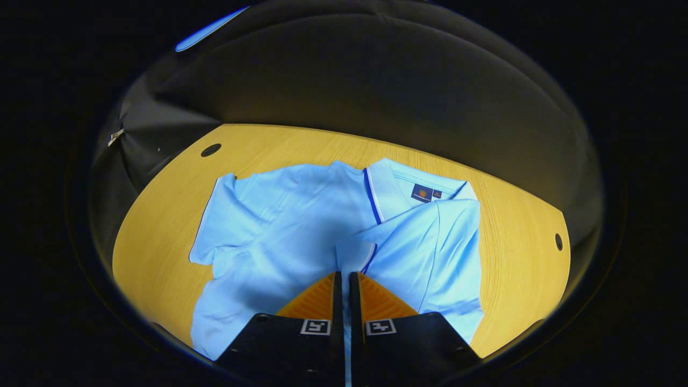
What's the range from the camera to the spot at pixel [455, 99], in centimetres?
It's roughly 15.7 centimetres from the lens.
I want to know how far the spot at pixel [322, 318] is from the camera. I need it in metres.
The depth is 0.068 metres.
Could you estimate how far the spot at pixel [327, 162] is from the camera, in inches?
Maybe 9.1 inches.
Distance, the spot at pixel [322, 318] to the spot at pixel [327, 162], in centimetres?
approx 20.7 centimetres
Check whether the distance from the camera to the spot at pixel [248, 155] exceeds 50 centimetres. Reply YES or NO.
NO
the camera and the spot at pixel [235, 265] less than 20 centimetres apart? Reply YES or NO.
YES
